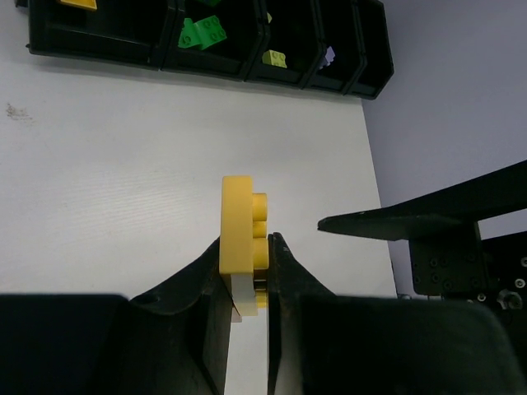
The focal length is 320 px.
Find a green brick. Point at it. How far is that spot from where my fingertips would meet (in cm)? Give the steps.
Where the fingertips would meet: pixel (248, 238), depth ≈ 14.9 cm
Green brick: pixel (211, 33), depth ≈ 40.5 cm
Forward = object depth - fingertip depth = 40.5 - 14.9 = 25.6 cm
Right of the fingertips ≈ -5.7 cm
Down from the fingertips ≈ -23.1 cm
Distance = √(forward² + right² + down²) = √(25.6² + (-5.7)² + (-23.1)²) = 34.9 cm
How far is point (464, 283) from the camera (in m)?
0.190
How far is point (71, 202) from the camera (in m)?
0.304
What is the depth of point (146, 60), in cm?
33.6
